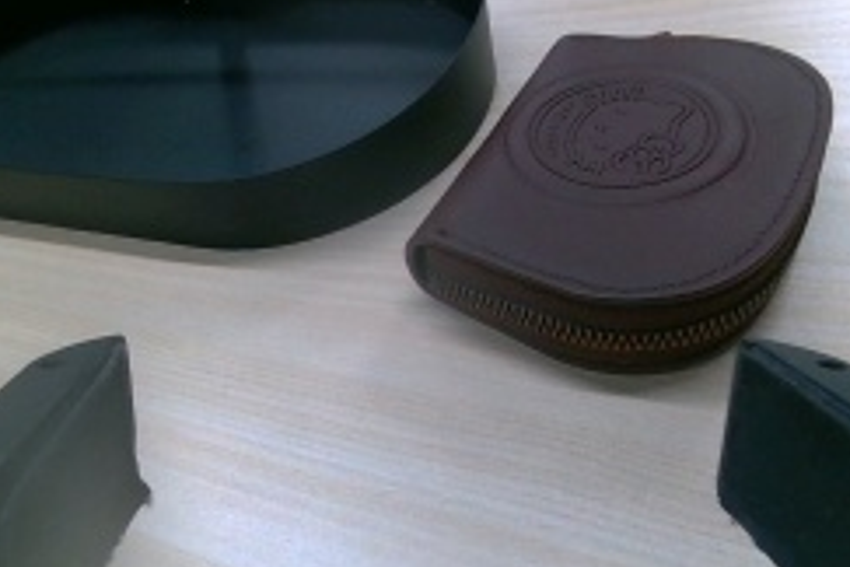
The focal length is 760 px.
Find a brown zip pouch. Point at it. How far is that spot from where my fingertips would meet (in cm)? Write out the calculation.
Where the fingertips would meet: at (419, 372), depth ≈ 11.2 cm
Brown zip pouch: at (603, 239), depth ≈ 18.0 cm
Ahead = object depth - fingertip depth = 18.0 - 11.2 = 6.8 cm
Right of the fingertips ≈ 4.9 cm
Down from the fingertips ≈ -2.7 cm
Total distance = sqrt(ahead^2 + right^2 + down^2) = sqrt(6.8^2 + 4.9^2 + (-2.7)^2) = 8.8 cm
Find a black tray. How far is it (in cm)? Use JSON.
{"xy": [194, 92], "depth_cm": 32.1}
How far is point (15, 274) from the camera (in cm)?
27.6
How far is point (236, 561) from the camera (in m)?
0.181
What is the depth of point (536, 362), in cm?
19.5
